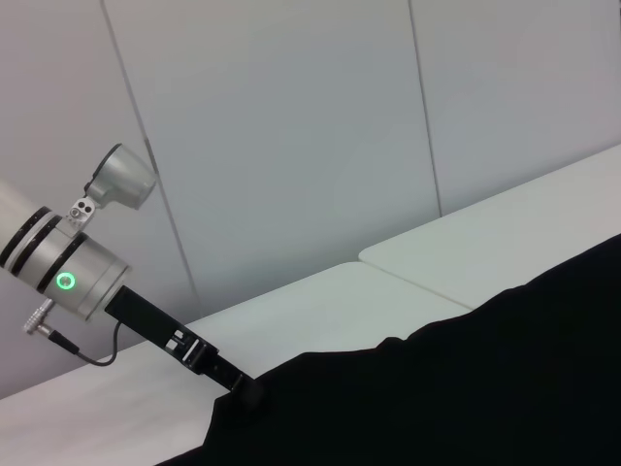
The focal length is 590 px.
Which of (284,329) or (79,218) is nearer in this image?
(79,218)

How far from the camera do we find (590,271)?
614 millimetres

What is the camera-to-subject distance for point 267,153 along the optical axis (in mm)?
789

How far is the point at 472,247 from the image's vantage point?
757 millimetres

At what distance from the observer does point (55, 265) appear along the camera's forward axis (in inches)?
17.03

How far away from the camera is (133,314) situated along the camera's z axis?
46.1cm

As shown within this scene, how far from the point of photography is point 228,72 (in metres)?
0.742

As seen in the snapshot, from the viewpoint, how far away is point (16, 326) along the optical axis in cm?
71.4

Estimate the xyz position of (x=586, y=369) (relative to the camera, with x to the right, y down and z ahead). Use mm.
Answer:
(212, 106, 465)

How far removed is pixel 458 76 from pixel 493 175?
17.4 cm

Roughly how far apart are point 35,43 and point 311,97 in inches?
13.19

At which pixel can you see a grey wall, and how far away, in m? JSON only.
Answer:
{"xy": [291, 126], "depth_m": 0.792}

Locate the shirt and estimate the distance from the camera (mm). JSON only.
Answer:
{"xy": [466, 388], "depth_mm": 474}

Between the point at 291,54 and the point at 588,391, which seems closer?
the point at 588,391

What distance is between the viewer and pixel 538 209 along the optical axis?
83.0cm

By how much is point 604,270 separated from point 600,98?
0.497m

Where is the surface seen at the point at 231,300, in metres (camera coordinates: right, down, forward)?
(-0.119, 0.093, 0.825)

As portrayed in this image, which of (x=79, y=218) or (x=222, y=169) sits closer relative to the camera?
(x=79, y=218)

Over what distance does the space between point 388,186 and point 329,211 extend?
0.329 ft
